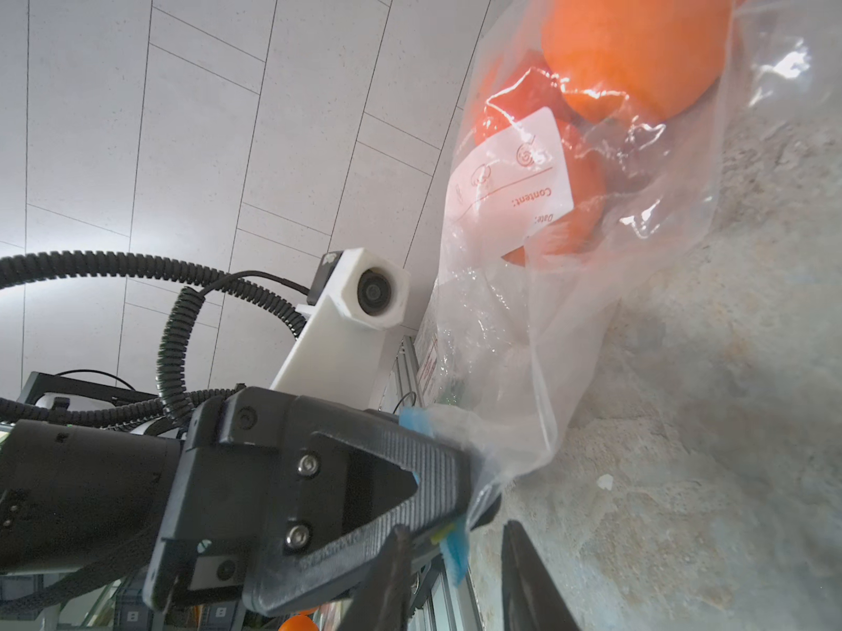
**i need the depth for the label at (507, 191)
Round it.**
around 7 inches

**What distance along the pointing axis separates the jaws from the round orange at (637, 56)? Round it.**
around 5 inches

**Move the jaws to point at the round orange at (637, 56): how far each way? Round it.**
3 inches to the right, 5 inches up

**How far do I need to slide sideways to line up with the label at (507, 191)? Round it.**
1 inch to the right

